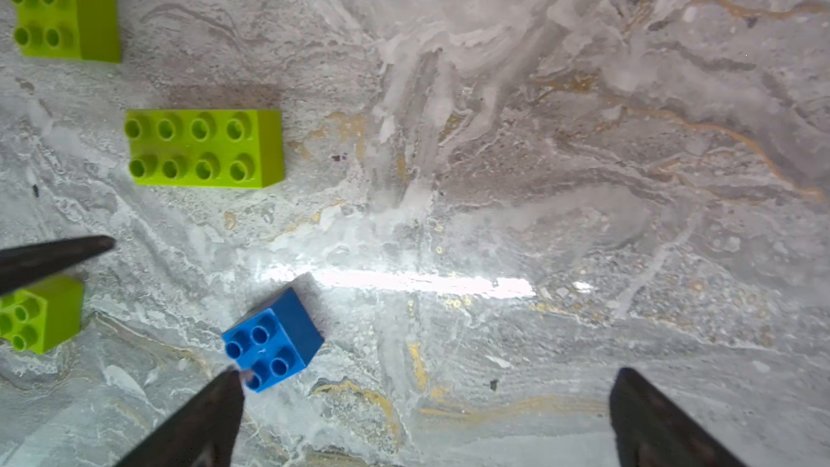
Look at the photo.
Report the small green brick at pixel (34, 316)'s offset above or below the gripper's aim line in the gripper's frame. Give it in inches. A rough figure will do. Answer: The TCP, moving up or down in the end effector's frame to center on the small green brick at pixel (34, 316), needs to go 2 in down.
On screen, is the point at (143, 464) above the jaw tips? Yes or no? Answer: No.
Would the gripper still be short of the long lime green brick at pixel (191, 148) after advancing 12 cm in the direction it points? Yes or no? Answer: No.
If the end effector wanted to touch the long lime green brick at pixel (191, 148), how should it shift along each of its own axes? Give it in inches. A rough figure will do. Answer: The fingertips will meet the long lime green brick at pixel (191, 148) after a gripper-frame move of 4 in left, 1 in up and 4 in forward.
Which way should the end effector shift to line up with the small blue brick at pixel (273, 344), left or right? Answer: The answer is left.
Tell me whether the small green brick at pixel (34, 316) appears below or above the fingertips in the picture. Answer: In the picture, the small green brick at pixel (34, 316) is above the fingertips.
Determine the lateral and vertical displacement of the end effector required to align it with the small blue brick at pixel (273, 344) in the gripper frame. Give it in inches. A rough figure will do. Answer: To line the gripper up with the small blue brick at pixel (273, 344) in its own frame, it should move 3 in left and 2 in down.
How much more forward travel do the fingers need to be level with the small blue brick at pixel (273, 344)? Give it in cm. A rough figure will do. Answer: The small blue brick at pixel (273, 344) is 6 cm ahead.
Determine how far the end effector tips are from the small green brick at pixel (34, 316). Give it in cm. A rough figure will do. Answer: Looks like 22 cm.
